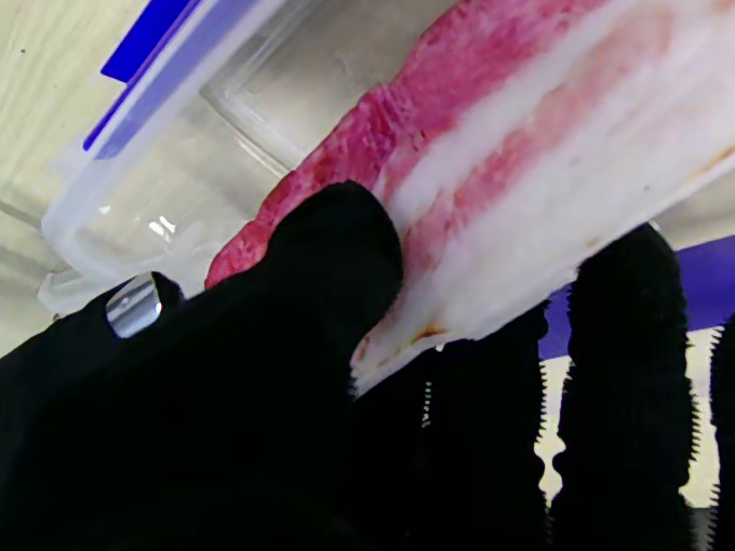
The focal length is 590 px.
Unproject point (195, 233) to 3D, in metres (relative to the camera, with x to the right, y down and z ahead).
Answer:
(-0.074, -0.018, 0.266)

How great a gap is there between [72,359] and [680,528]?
0.155 metres

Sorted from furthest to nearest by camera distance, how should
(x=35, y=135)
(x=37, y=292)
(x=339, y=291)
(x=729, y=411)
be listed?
(x=37, y=292), (x=35, y=135), (x=729, y=411), (x=339, y=291)

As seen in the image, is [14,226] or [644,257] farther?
[14,226]

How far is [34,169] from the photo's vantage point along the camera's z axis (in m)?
0.261

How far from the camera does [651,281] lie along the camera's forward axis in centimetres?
11.2

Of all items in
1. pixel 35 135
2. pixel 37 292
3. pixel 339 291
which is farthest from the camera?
pixel 37 292

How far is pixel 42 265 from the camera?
1.124ft

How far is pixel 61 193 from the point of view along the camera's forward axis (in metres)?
0.273

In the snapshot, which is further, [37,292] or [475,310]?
[37,292]

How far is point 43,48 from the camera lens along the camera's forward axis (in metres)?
0.197

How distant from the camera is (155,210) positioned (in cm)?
25.9

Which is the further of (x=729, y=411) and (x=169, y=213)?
(x=169, y=213)

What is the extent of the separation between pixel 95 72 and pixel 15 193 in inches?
4.46

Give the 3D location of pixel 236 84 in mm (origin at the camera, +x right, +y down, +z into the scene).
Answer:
(-40, -59, 187)

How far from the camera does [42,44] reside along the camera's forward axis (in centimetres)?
19.7

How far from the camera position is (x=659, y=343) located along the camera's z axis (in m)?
0.110

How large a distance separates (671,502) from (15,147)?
0.263 metres

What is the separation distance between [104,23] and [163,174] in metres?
0.065

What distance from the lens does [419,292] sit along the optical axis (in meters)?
0.107

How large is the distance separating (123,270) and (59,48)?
140 mm

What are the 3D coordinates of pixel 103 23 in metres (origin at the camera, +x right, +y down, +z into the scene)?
(-0.078, -0.075, 0.183)

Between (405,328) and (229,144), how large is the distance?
0.131m
